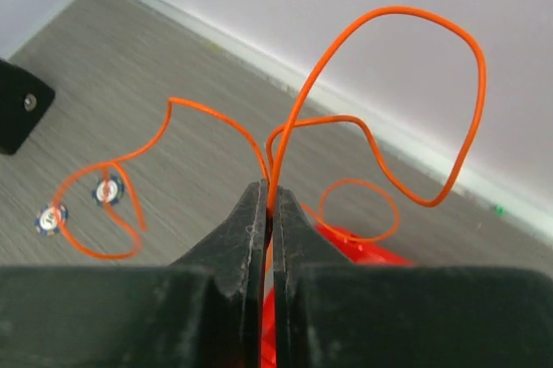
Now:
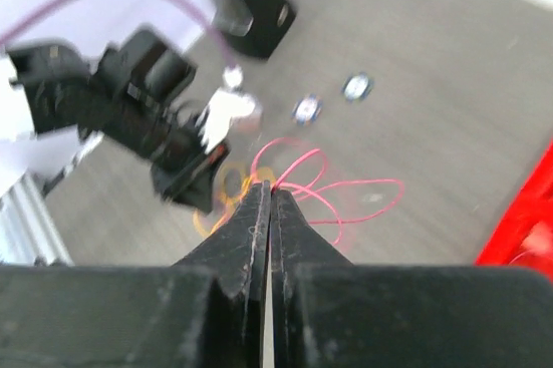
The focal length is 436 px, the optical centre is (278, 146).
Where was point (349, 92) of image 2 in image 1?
[100, 196]
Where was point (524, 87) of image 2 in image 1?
hidden
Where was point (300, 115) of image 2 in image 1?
[43, 224]
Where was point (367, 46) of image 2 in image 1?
[126, 140]
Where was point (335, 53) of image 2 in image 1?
[92, 146]
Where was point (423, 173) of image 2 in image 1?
hidden
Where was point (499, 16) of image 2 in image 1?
[258, 112]
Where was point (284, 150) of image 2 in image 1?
hidden
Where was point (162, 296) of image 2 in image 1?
on the gripper
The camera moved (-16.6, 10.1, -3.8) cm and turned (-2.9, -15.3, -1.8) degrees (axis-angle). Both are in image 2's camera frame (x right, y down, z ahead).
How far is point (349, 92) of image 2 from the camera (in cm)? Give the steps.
Same point in image 1: (100, 196)
Lens distortion: small
Corrected for the turn = (100, 196) rotated by (2.9, 15.3, 1.8) degrees = (225, 168)
Shift in x = 225 - 349 = -124 px
Pixels from centre = 225 - 278 = -53 px
Depth = (focal length · move right - pixels from centre · move ahead) / shift = (436 · (-16.6) - (-53) · (-3.8)) / (-124) = (-7237.6 - 201.4) / (-124) = -7439 / (-124) = 60.0 cm
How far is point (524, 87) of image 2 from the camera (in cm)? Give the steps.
Same point in image 1: hidden, so can't triangulate
Depth by eye ≈ 50.3 cm
